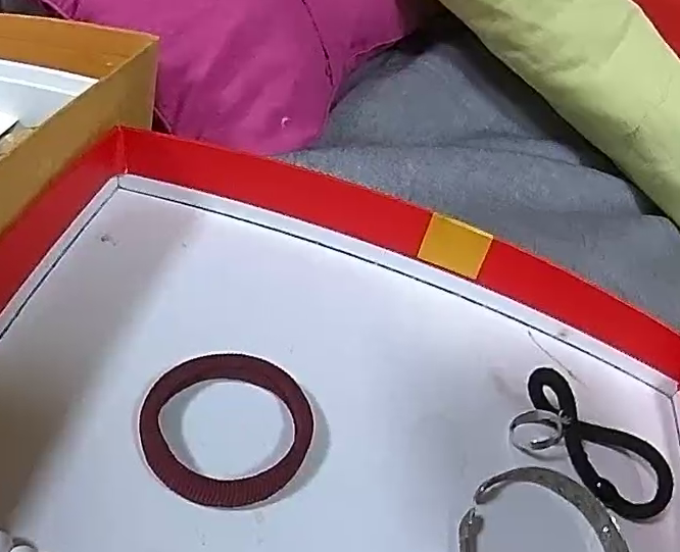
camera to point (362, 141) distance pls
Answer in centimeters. 35.2 centimeters.
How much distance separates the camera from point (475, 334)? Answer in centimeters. 23.4 centimeters.
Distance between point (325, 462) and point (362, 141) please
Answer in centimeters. 22.2 centimeters.
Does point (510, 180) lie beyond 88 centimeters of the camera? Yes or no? No.
